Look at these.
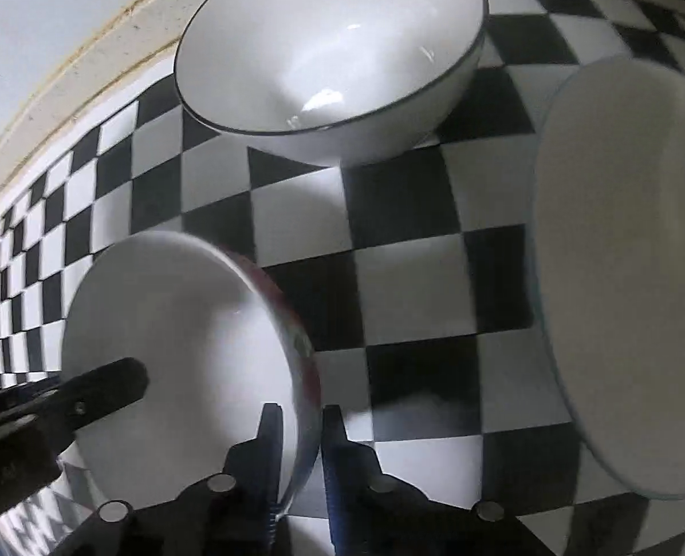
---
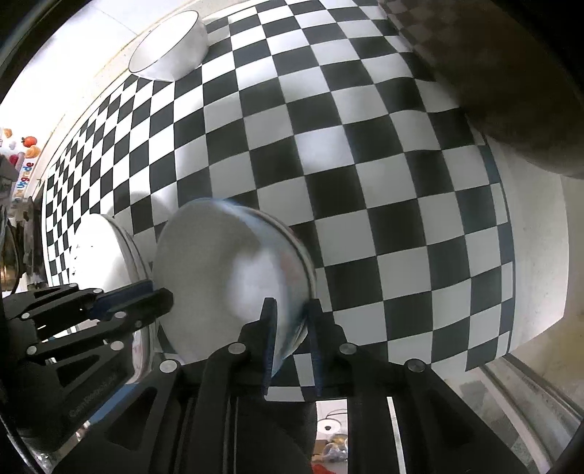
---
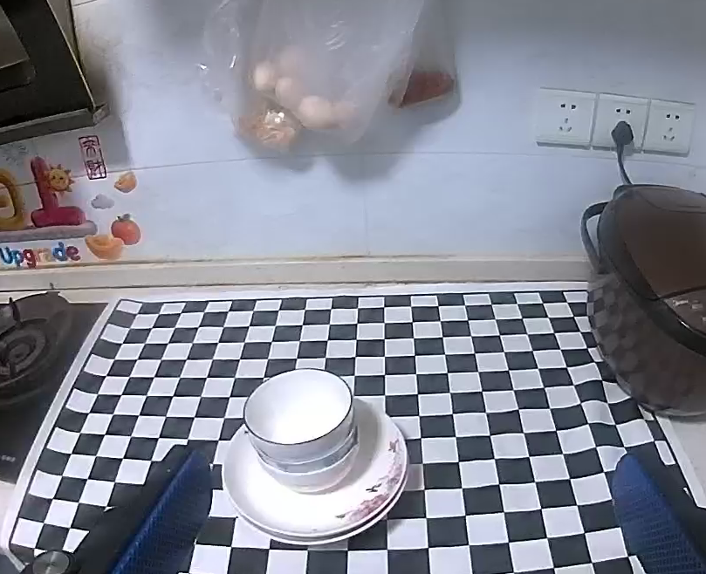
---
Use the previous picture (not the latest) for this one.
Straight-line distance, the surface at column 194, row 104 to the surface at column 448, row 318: 33.9 cm.
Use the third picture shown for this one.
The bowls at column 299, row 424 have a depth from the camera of 51.0 cm.
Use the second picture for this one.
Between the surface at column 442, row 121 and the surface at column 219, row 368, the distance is 23.8 cm.
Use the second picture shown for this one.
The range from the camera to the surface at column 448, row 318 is 15.8 cm.
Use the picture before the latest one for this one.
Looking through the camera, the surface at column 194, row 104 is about 20.2 cm away.
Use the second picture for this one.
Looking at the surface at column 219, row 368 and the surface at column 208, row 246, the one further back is the surface at column 208, row 246.
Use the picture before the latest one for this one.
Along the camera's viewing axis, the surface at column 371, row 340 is 17.6 cm out.
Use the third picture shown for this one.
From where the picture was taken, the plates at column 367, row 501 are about 53.3 cm away.
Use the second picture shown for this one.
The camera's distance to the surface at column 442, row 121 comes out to 14.7 cm.
